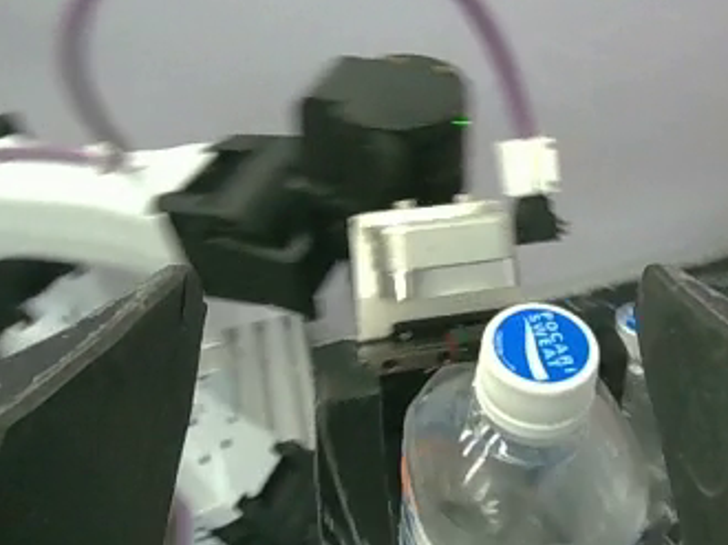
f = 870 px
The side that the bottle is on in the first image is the right.
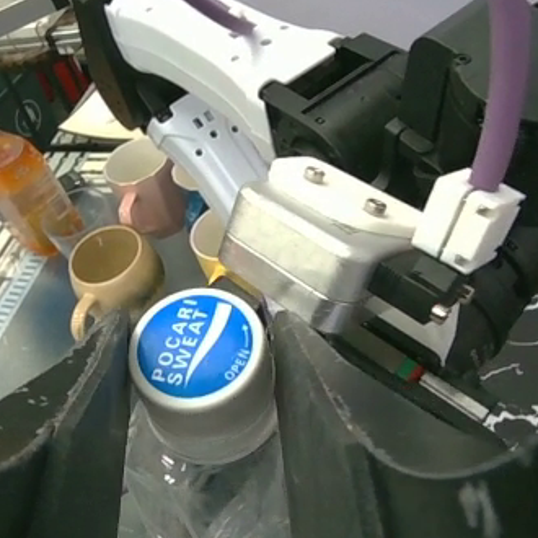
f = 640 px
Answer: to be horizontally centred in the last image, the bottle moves right.
